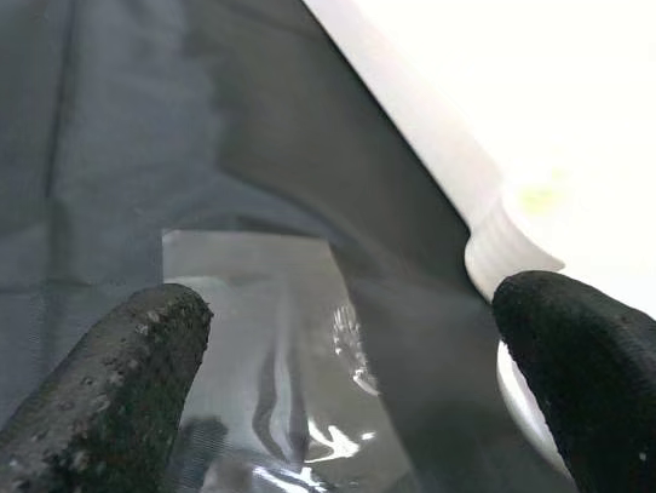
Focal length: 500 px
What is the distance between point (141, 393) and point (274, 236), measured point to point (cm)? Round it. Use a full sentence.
Going straight from point (141, 393) to point (274, 236) covers 13cm.

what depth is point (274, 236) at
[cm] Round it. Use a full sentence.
Point (274, 236) appears at a camera distance of 19cm.

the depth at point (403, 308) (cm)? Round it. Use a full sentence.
Point (403, 308) lies at roughly 19cm from the camera.

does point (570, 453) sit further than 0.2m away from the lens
no

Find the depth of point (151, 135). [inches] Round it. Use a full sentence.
From the viewpoint of this photo, point (151, 135) is 8in away.

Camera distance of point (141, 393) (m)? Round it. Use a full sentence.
Looking through the camera, point (141, 393) is about 0.07m away.

